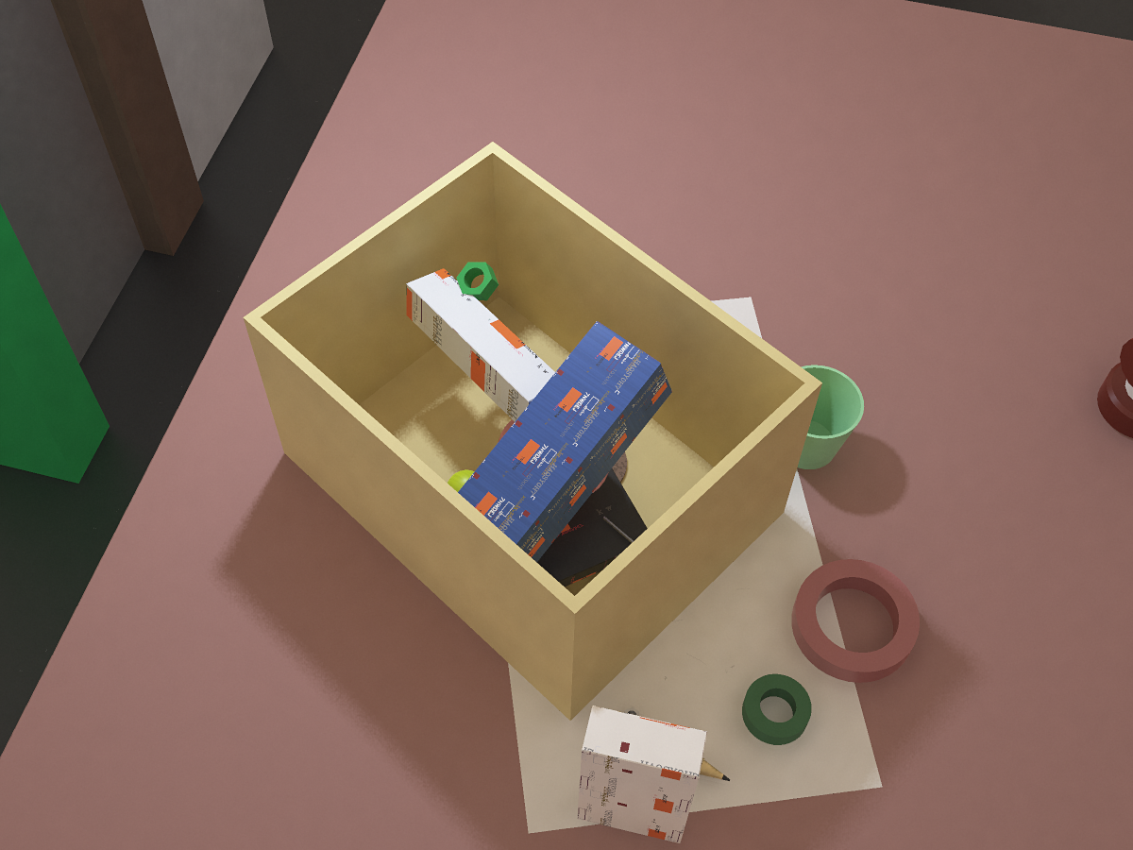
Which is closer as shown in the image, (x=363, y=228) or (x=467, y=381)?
(x=467, y=381)

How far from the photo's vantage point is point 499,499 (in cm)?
112.1

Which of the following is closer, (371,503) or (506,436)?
(506,436)

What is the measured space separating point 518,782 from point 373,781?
12.6 cm

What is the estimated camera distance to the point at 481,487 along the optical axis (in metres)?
1.13

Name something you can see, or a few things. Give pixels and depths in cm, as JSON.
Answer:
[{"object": "box", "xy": [567, 439], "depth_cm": 112.6}]

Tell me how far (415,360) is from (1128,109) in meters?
0.93

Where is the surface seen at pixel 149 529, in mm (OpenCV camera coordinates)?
(-402, 101, 1298)

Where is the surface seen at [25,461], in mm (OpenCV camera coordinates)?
(-959, 64, 2385)

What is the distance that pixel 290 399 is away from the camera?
1.21 m

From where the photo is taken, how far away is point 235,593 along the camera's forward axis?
126.1 centimetres

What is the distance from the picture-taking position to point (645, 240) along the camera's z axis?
1508 millimetres

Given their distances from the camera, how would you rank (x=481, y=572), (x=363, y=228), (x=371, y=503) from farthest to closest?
(x=363, y=228)
(x=371, y=503)
(x=481, y=572)

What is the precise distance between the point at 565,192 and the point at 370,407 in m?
0.36

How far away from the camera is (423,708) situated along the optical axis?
3.941ft

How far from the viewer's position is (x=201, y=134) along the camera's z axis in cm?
277.9

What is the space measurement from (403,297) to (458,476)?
185 millimetres

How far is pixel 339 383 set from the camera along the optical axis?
132.5cm
